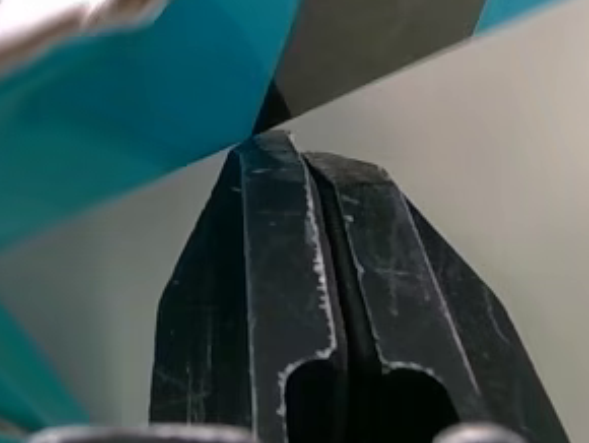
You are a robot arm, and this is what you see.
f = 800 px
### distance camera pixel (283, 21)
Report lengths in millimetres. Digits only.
73

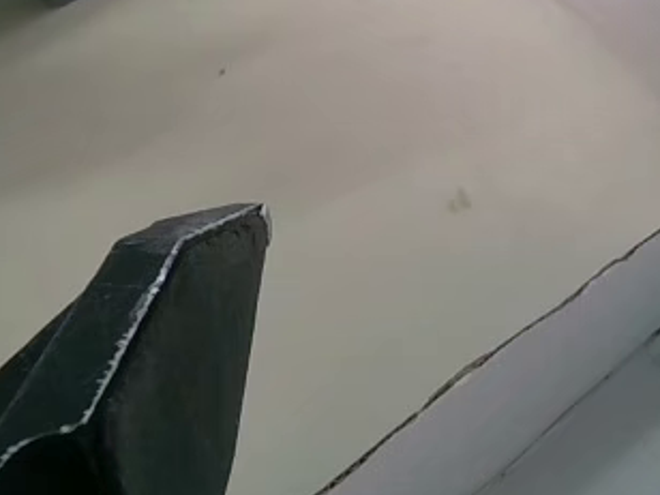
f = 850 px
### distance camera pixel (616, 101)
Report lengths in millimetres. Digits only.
370

